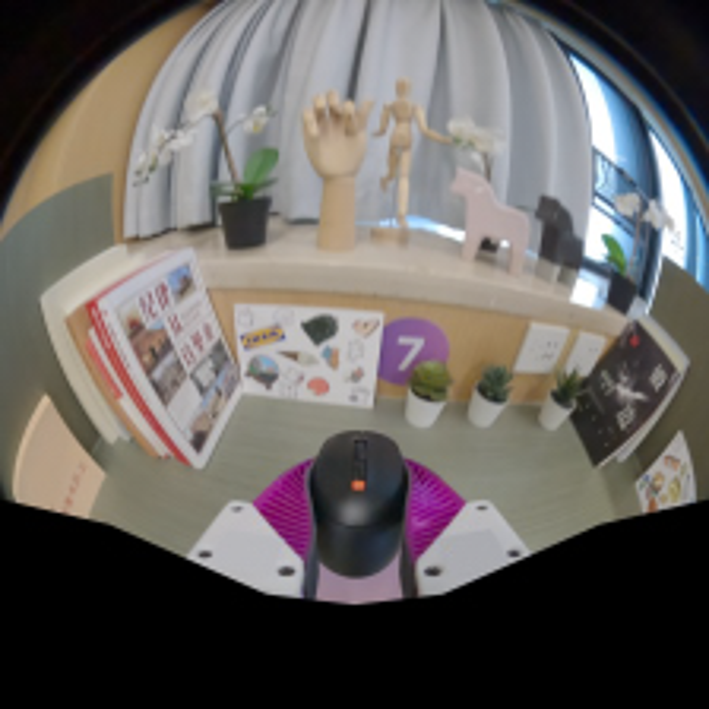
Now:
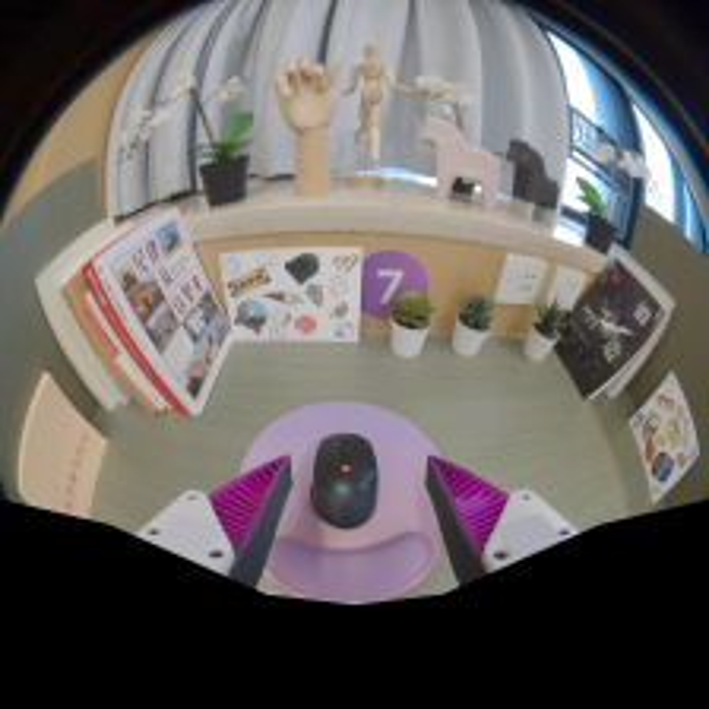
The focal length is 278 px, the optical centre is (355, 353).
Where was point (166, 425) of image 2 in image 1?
[166, 472]
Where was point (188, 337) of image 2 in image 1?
[195, 388]
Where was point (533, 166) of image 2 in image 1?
[562, 225]
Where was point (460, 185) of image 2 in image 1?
[488, 244]
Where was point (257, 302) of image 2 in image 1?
[270, 358]
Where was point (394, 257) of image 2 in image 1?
[415, 325]
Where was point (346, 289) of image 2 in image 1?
[364, 355]
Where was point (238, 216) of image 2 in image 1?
[257, 267]
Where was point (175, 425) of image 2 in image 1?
[176, 474]
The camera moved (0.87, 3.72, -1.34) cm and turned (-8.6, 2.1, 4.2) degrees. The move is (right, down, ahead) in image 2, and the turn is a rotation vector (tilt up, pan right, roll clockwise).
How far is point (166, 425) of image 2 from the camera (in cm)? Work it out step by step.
Same point in image 1: (166, 472)
Lens distortion: too large to triangulate
Estimated depth ≈ 31.1 cm
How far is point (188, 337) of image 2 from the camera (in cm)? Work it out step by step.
Same point in image 1: (195, 388)
Lens distortion: too large to triangulate
Estimated depth ≈ 32.6 cm
